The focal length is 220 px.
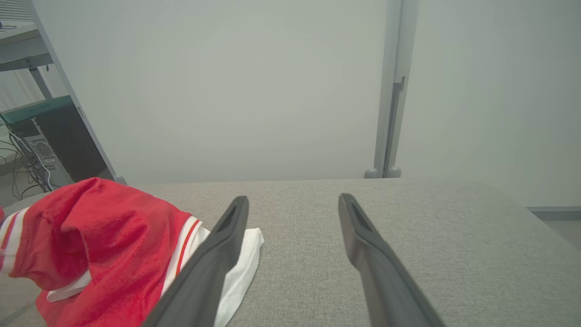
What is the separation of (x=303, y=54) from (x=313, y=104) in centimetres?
12.8

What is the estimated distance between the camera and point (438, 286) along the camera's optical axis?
0.711ft

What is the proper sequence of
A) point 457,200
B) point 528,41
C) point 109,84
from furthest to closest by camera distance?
point 109,84
point 528,41
point 457,200

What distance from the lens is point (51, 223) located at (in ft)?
0.610

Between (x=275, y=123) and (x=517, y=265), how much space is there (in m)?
0.555

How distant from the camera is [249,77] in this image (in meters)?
0.592

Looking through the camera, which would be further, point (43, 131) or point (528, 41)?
point (43, 131)

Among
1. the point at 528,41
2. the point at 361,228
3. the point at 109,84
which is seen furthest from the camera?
the point at 109,84

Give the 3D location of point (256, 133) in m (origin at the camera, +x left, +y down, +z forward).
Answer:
(0.095, -0.087, 0.670)

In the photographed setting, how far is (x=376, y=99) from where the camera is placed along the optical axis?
595 millimetres

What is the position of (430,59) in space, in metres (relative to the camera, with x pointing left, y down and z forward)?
(-0.350, -0.256, 0.541)

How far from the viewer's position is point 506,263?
233 millimetres

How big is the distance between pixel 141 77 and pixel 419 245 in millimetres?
740

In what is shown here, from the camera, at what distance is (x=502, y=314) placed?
187 mm

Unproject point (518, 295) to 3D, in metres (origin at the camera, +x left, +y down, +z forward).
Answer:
(-0.220, 0.126, 0.200)

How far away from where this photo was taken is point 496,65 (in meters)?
0.527

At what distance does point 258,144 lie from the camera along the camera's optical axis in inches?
26.99

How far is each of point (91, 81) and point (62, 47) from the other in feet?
0.345

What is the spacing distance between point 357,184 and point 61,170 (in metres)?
1.322

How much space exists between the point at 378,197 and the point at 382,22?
0.417 meters

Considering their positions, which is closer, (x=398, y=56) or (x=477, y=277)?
(x=477, y=277)

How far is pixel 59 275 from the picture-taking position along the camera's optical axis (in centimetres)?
20.3

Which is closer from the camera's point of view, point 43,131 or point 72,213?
point 72,213
